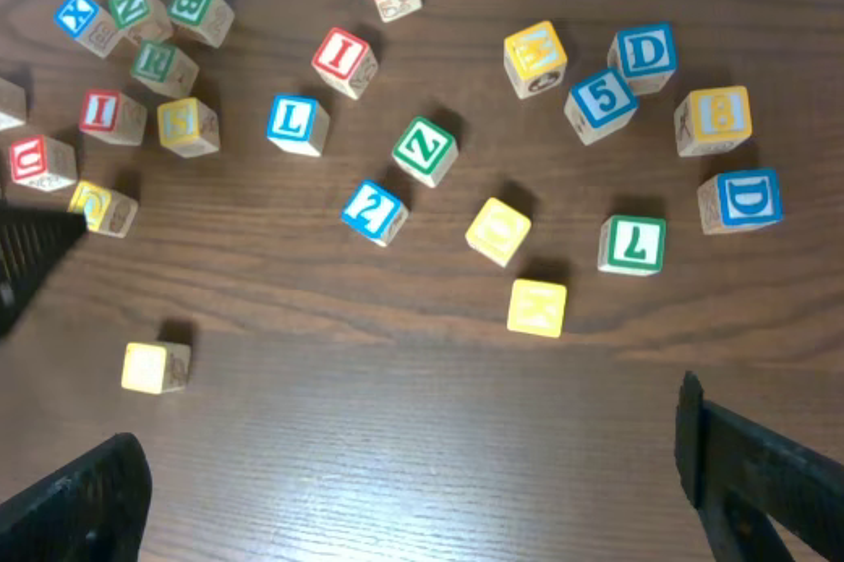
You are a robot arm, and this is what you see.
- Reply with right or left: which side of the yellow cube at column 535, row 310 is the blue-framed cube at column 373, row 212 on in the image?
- Left.
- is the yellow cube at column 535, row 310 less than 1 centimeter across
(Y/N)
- N.
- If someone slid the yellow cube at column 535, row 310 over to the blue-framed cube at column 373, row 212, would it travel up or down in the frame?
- Up.
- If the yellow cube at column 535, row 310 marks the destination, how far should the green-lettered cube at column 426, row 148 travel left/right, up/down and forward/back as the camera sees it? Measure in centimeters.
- Right: 6.2 centimeters, then down: 9.9 centimeters, then back: 2.1 centimeters.
